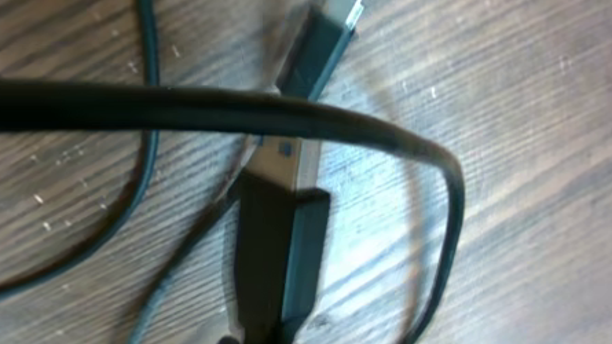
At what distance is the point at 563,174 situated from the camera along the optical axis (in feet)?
0.575

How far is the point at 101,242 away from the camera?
0.146 metres

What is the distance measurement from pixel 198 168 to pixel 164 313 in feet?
0.218

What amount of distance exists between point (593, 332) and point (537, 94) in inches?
5.96

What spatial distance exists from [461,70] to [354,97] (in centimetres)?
3.4

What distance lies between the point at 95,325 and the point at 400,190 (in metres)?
0.127

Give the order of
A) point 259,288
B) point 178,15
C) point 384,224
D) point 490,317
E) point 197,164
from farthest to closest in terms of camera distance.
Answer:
point 490,317
point 384,224
point 197,164
point 178,15
point 259,288

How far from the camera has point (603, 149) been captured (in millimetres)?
173

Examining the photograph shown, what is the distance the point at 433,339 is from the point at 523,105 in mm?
116

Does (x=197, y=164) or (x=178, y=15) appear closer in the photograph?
(x=178, y=15)

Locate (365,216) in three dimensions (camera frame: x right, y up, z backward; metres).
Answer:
(0.021, -0.017, -0.165)

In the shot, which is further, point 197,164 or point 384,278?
point 384,278

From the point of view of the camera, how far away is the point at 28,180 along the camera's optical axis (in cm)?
13.0

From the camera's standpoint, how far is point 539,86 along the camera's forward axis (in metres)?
0.153

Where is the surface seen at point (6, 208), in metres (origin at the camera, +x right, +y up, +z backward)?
(-0.095, -0.011, -0.132)

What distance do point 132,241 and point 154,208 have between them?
1.6cm

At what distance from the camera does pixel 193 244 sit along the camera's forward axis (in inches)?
6.10

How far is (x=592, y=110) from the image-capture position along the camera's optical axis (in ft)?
0.536

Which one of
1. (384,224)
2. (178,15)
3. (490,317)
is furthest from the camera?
(490,317)

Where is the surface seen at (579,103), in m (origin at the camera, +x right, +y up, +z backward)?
(0.092, 0.023, -0.160)

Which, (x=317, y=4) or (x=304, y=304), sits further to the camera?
(x=317, y=4)

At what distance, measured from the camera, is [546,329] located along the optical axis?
22.6 cm

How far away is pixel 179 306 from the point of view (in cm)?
16.8
